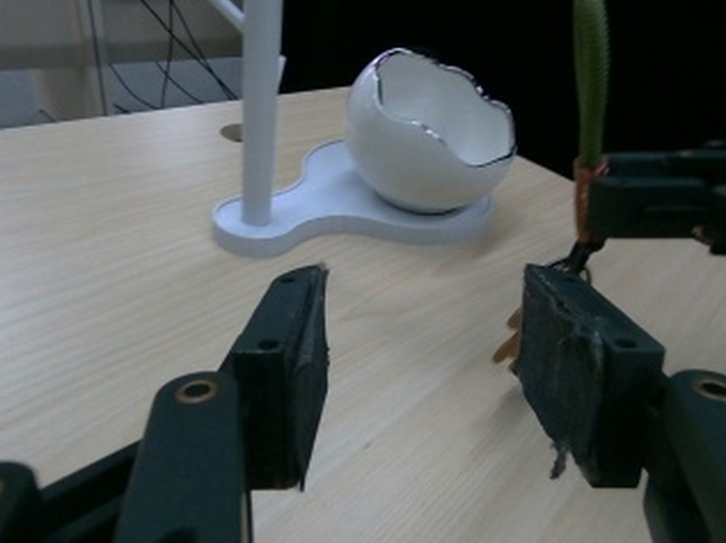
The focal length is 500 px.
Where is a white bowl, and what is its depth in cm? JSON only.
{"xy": [429, 136], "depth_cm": 33.1}
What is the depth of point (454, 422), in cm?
25.3
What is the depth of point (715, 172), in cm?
21.3
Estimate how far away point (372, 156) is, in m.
0.355
